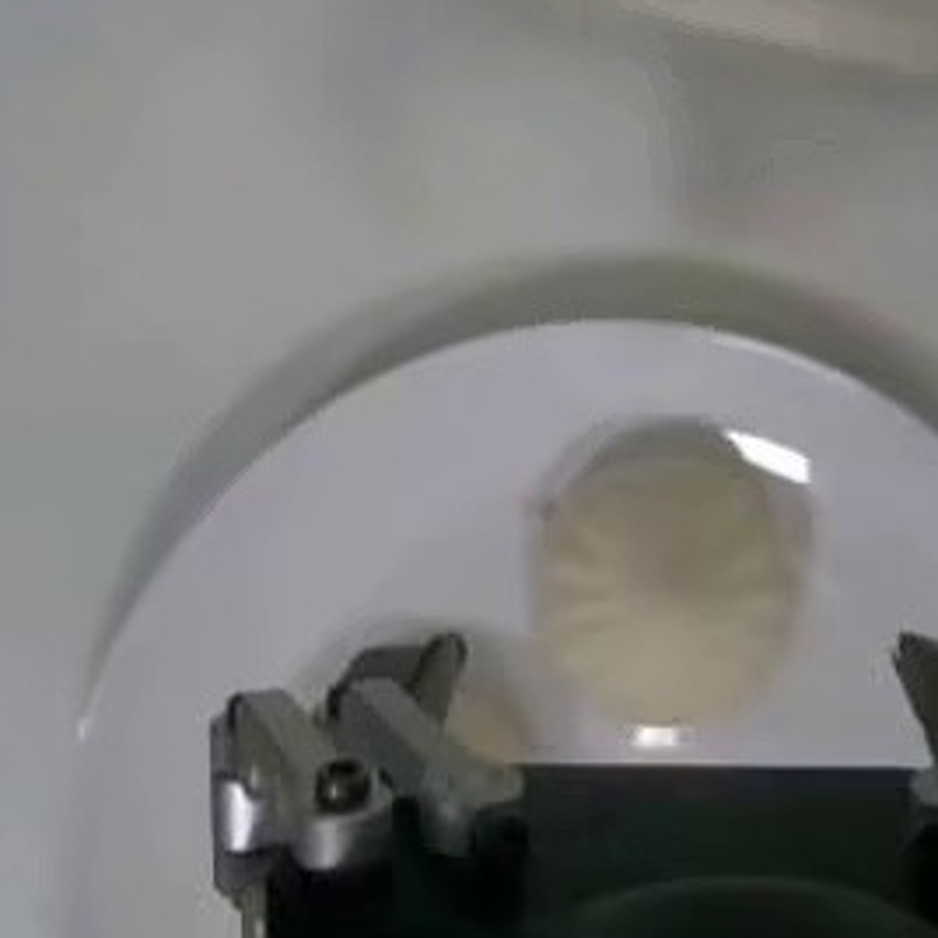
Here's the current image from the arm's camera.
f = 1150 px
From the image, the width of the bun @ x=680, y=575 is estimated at 3.2 inches.
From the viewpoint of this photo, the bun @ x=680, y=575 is 13.2 inches away.
